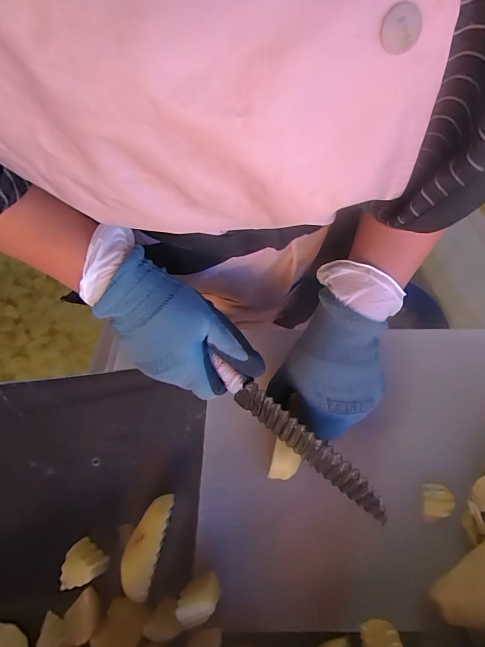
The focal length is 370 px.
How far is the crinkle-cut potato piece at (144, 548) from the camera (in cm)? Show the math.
Edges: (165, 494), (134, 602)
True span ≈ 9.3 cm
Span in the image = √((165 − 134)² + (602 − 494)²) = 112 px
Distance from the camera = focal length × true span / span in the image = 370 × 9.3 / 112 = 30.7 cm
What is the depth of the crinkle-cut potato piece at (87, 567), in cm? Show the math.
Edges: (60, 589), (101, 549)
True span ≈ 4.6 cm
Span in the image = √((101 − 60)² + (589 − 549)²) = 57 px
Distance from the camera = focal length × true span / span in the image = 370 × 4.6 / 57 = 29.9 cm
